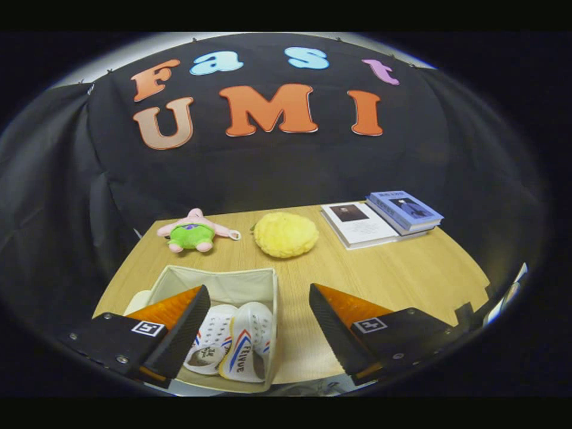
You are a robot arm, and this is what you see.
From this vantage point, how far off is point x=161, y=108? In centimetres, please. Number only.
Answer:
55.1
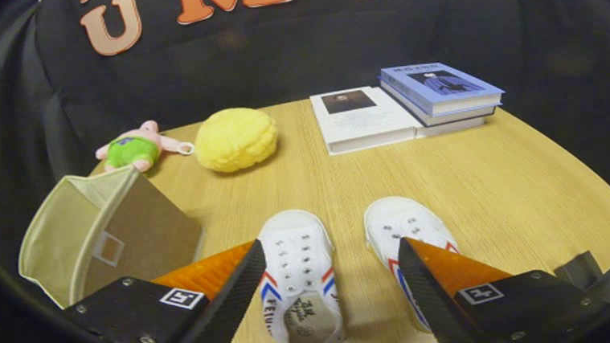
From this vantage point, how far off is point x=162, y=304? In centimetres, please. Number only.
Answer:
7.0
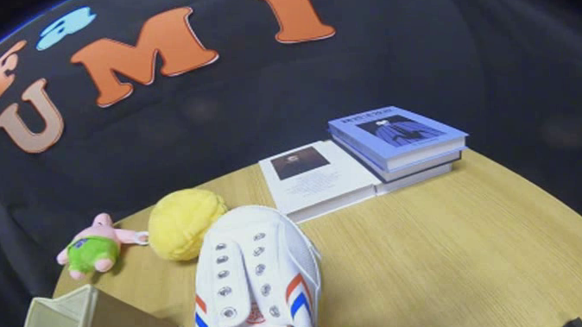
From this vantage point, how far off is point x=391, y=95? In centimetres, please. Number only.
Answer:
80.7
